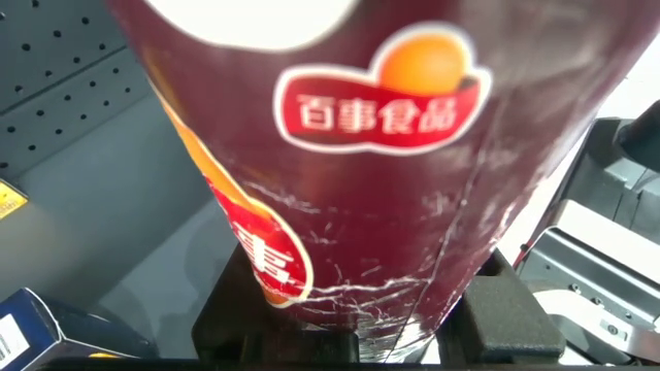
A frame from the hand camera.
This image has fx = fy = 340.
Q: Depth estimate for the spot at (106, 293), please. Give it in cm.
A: roughly 24.6 centimeters
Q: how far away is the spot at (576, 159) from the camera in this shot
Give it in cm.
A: roughly 47.6 centimeters
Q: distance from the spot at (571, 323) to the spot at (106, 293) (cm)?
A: roughly 43.8 centimeters
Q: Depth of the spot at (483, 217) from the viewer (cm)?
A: roughly 4.7 centimeters
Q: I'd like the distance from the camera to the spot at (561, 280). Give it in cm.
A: roughly 39.6 centimeters
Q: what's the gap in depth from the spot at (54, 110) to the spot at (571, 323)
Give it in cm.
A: roughly 5.3 centimeters
